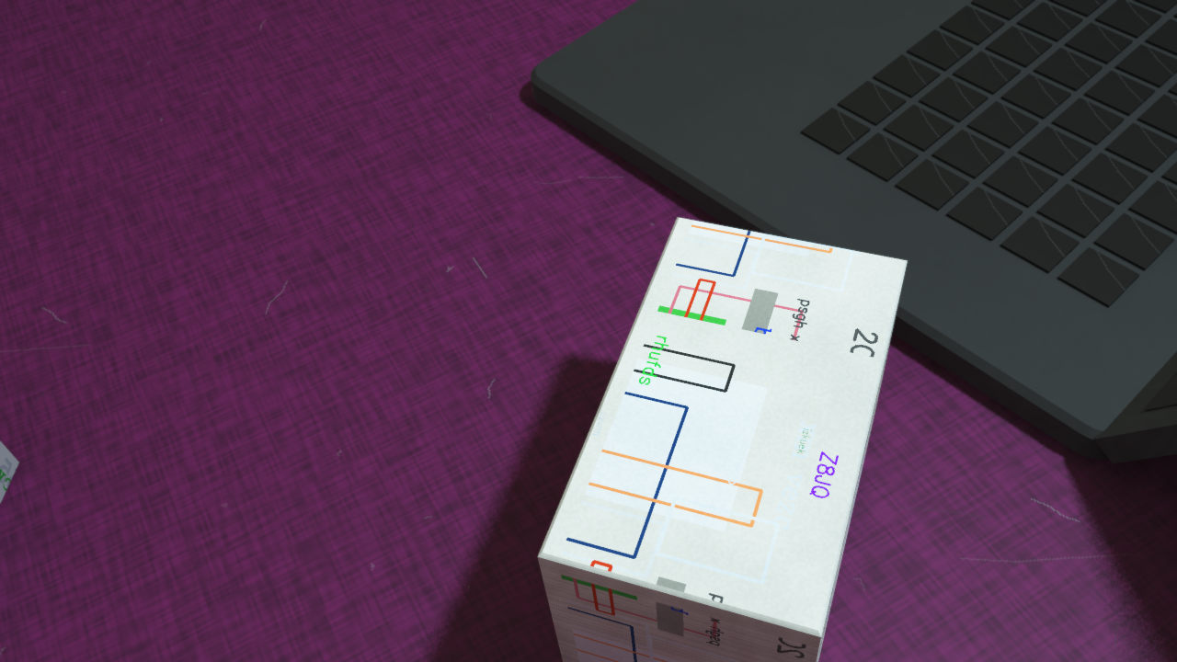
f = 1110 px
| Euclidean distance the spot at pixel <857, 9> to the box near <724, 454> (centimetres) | 23.9 |
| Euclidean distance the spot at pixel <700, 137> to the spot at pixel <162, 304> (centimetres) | 18.4 |
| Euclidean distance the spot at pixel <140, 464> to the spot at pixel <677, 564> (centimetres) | 17.9 |
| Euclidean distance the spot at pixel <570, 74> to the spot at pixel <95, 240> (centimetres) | 17.4 |
